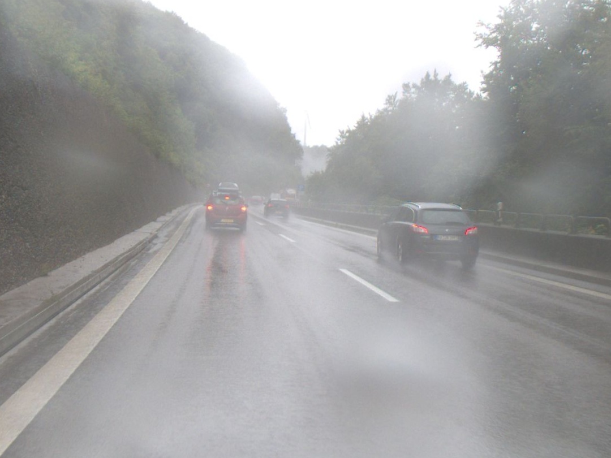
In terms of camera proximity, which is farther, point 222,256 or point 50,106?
point 222,256

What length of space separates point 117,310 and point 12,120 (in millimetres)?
4913

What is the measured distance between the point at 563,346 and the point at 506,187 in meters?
39.2

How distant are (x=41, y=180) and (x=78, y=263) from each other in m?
1.60

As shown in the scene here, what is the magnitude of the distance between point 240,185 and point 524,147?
1165 inches

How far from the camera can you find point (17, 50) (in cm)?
1715

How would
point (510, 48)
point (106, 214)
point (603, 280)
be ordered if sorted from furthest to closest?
1. point (510, 48)
2. point (106, 214)
3. point (603, 280)

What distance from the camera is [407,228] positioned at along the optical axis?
20.2 meters

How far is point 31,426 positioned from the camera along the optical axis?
19.6ft

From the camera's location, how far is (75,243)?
18.0m

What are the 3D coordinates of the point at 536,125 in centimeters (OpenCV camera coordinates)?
(1483, -636, 5940)

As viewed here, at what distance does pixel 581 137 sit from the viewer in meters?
54.2

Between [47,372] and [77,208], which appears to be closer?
[47,372]

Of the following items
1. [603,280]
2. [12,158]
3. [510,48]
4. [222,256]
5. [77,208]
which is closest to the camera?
[12,158]

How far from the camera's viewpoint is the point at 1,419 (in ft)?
20.0

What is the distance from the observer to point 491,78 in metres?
73.9

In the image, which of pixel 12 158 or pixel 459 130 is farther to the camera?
pixel 459 130

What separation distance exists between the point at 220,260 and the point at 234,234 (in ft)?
3.75

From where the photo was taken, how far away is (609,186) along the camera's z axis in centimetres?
5189

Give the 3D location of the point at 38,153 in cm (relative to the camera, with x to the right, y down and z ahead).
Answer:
(-483, -130, 1634)

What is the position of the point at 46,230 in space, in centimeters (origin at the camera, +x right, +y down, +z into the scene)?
(-443, 4, 1544)

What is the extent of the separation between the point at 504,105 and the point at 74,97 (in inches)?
2037

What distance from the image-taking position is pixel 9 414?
20.4ft
